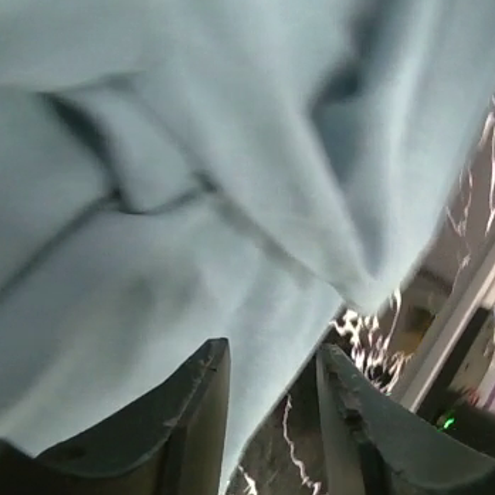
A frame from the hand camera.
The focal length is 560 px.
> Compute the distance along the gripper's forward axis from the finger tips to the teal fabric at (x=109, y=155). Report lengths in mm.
About 25 millimeters
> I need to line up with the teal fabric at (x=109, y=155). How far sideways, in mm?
Left 38 millimeters
